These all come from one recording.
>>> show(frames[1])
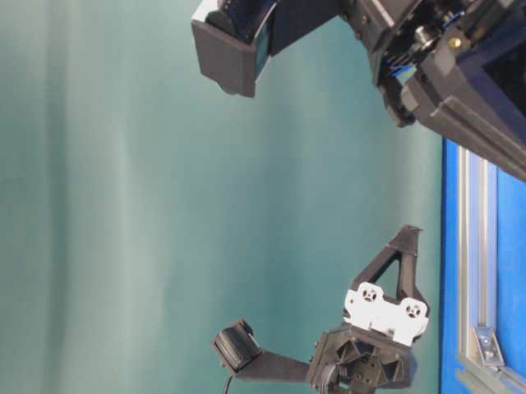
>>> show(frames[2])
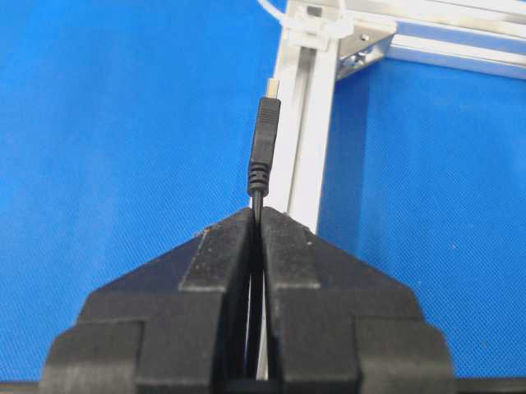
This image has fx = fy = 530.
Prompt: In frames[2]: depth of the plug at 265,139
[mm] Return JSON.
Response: {"estimate_mm": 150}

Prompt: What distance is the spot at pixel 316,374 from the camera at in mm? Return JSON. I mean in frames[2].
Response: {"estimate_mm": 75}

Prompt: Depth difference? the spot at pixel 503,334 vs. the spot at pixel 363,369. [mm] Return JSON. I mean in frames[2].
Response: {"estimate_mm": 143}

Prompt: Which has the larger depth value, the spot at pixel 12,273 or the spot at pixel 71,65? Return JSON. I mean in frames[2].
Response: {"estimate": "spot at pixel 71,65"}

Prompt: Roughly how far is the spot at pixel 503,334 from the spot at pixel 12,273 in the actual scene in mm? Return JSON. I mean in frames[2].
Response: {"estimate_mm": 206}

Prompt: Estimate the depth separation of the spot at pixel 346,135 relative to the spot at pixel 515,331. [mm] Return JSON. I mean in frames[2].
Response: {"estimate_mm": 43}

